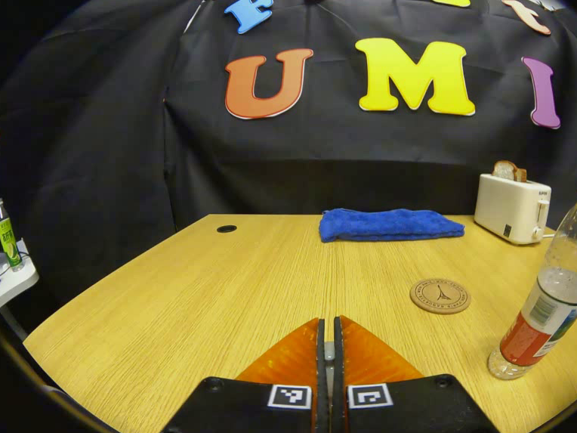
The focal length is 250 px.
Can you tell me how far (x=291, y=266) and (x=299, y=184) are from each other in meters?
0.371

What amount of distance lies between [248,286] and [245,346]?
5.45 inches

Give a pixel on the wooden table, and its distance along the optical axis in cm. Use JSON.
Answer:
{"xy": [189, 301], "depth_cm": 32.5}

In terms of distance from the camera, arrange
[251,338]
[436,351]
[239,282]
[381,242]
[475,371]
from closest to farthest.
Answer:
[475,371] < [436,351] < [251,338] < [239,282] < [381,242]

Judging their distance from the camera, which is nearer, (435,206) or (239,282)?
(239,282)

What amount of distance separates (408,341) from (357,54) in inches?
32.77

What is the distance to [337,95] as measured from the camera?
2.077 feet

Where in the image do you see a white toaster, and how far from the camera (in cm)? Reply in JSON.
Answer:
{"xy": [512, 208], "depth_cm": 36.8}

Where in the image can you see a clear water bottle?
[560, 286]

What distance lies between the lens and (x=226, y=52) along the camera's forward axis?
0.713 m

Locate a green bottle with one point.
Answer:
[8, 239]

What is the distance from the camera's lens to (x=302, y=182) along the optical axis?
2.373ft

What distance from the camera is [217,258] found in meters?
0.480

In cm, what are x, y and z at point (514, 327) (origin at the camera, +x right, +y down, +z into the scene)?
(18.2, 10.7, 11.1)

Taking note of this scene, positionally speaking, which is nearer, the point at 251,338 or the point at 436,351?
the point at 436,351

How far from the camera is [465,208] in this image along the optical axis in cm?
58.5

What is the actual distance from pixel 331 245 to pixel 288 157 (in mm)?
356

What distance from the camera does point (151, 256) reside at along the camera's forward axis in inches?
19.48

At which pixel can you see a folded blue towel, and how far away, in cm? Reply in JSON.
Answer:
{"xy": [389, 224], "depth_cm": 52.2}

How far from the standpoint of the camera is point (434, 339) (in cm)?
19.7

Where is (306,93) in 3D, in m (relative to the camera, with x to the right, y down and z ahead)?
(0.039, -0.436, 0.663)

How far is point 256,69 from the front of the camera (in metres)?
0.699

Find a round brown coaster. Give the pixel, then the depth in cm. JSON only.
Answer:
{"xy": [440, 296], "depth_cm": 27.0}
